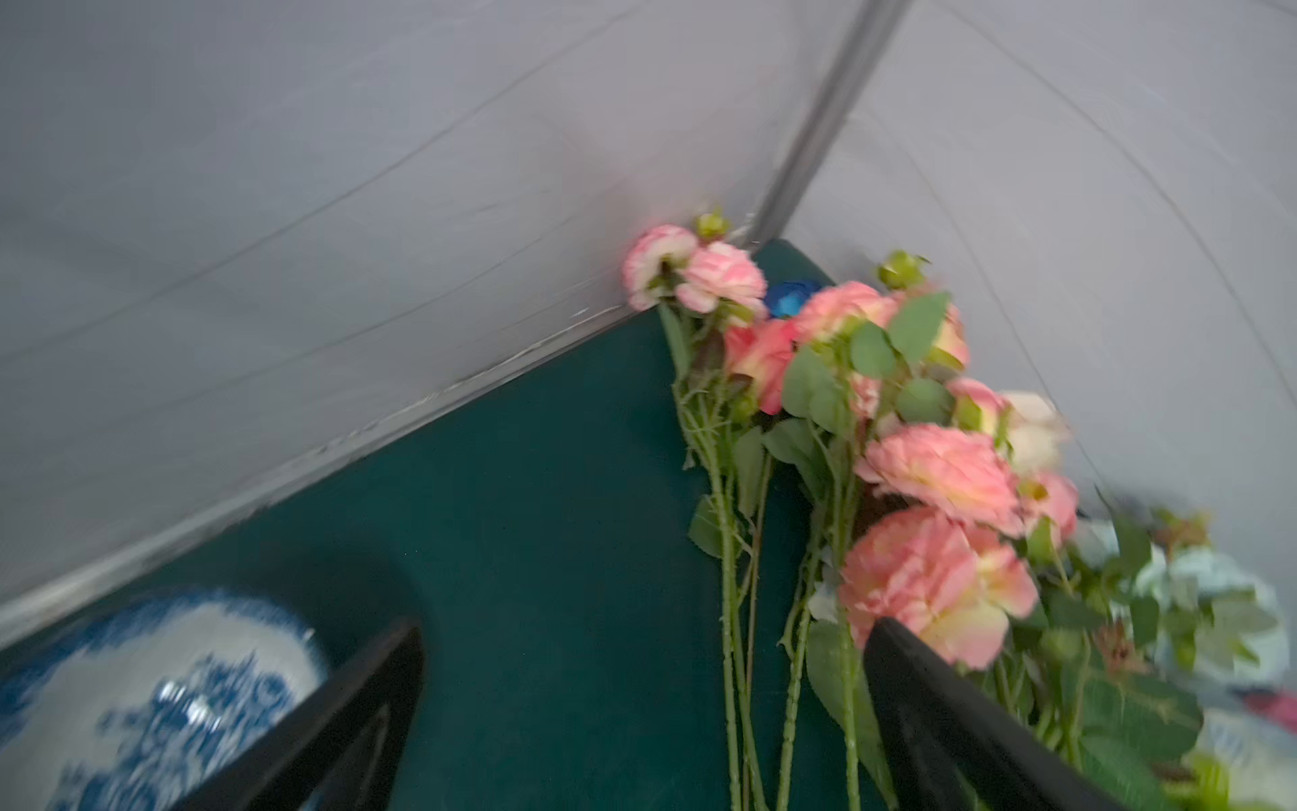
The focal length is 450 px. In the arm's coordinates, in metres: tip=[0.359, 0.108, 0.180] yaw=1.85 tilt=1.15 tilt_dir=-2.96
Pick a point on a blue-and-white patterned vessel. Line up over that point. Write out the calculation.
Blue-and-white patterned vessel: pixel (139, 701)
Where the gripper would land: (572, 725)
Gap right in the picture ≈ -0.172 m
Gap up in the picture ≈ 0.003 m
Picture right, in the arm's axes = (cos(yaw), sin(yaw)) = (cos(1.85), sin(1.85)) = (-0.276, 0.961)
Picture up, in the arm's axes = (-sin(yaw), cos(yaw)) = (-0.961, -0.276)
Move = gap right * picture right + gap up * picture up = -0.172 * (-0.276, 0.961) + 0.003 * (-0.961, -0.276) = (0.045, -0.166) m
Goal = tip + move = (0.359, 0.108) + (0.045, -0.166) = (0.404, -0.058) m
Distance to move = sqrt(0.045^2 + (-0.166)^2) = 0.172 m
Already lined up (within 0.02 m)? 0.172 >= 0.02, so no
